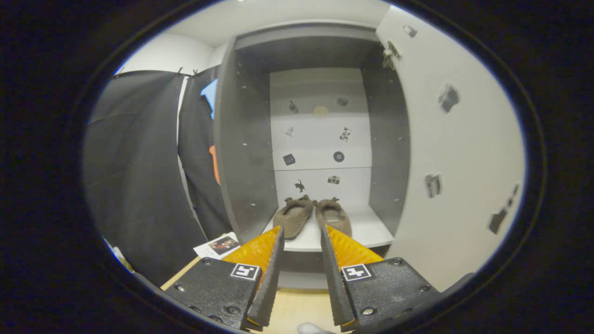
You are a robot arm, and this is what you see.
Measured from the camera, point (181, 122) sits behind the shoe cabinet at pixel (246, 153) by 416 millimetres.
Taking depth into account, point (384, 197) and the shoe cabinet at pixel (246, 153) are 399 millimetres apart.
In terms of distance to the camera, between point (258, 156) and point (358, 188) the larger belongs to point (358, 188).
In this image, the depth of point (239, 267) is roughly 69 millimetres.
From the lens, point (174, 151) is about 726 millimetres away.
